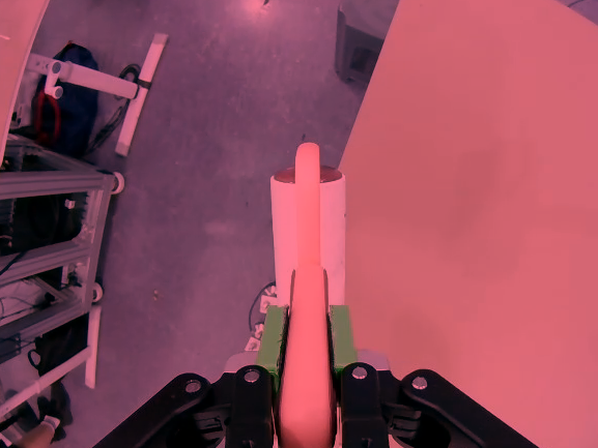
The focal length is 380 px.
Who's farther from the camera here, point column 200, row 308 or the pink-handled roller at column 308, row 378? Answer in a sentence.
It's point column 200, row 308.

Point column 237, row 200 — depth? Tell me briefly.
Roughly 4.4 feet.

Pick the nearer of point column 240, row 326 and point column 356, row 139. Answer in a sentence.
Point column 356, row 139 is closest.

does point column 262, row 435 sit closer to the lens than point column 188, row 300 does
Yes.

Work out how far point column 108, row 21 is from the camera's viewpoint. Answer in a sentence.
It's about 4.4 feet away.

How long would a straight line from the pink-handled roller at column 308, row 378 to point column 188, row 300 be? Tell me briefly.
approx 4.6 feet

